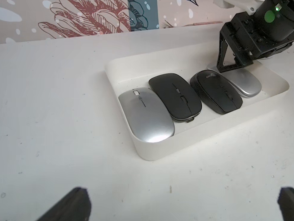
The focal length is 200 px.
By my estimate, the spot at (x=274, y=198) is 21.7 cm from the camera.
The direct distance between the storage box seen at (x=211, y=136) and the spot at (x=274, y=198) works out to 10.1 cm.
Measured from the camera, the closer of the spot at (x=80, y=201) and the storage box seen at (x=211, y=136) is the spot at (x=80, y=201).
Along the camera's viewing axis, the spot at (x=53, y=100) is 35.3 cm out.
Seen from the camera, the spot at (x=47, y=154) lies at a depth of 28.0 cm.
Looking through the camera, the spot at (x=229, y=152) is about 26.2 cm away.
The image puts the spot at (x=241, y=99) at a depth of 30.7 cm.
